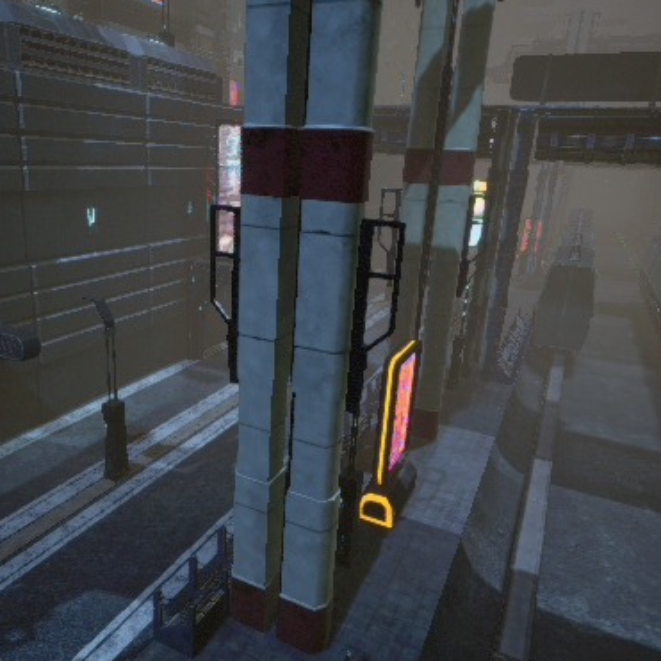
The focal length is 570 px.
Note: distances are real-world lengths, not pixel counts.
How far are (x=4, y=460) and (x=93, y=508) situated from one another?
4.33 m

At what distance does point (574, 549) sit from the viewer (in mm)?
17803

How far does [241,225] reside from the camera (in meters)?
9.96

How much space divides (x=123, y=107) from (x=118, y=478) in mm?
13593

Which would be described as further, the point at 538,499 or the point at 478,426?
the point at 478,426

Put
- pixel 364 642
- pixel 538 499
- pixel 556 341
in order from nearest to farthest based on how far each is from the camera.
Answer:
1. pixel 364 642
2. pixel 538 499
3. pixel 556 341

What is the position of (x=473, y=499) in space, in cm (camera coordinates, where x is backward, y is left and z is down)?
(-1790, -428, 518)

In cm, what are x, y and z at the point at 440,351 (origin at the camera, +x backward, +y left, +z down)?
(-2034, -377, 75)

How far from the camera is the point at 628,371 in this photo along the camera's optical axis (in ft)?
112

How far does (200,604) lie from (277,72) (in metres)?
10.6

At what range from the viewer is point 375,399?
2445cm

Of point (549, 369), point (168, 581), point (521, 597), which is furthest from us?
point (549, 369)

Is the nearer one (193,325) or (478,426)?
(478,426)

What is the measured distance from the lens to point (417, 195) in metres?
19.3

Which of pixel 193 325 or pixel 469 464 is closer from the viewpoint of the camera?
pixel 469 464

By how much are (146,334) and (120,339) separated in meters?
1.70

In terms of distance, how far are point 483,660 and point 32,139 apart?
63.3ft

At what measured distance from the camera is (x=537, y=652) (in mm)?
13875

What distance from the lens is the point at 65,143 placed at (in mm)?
18677

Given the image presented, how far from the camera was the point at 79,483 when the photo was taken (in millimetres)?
16700

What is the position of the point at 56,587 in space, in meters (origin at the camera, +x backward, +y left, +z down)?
(-12.71, 6.39, 5.96)

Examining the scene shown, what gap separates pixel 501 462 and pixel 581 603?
20.9 feet

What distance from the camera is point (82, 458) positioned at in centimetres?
1805
